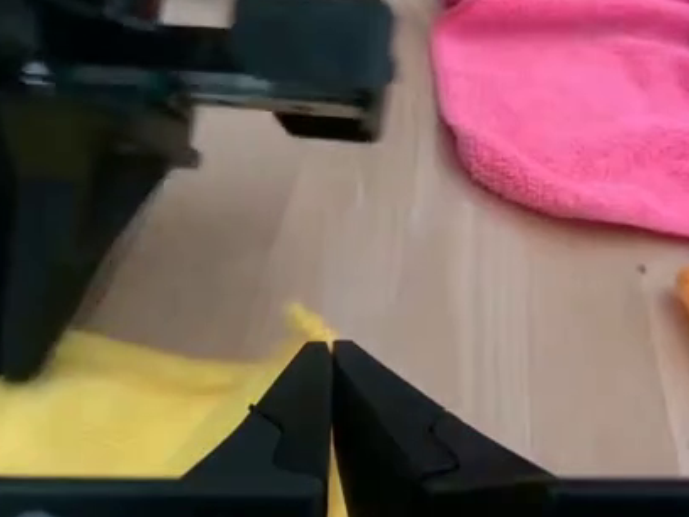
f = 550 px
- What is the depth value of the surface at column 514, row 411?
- ~0.176 m
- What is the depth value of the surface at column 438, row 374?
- ~0.177 m
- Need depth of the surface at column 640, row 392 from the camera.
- ~0.191 m
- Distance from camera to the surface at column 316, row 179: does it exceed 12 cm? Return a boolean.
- True
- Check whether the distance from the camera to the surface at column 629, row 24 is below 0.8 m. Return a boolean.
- True
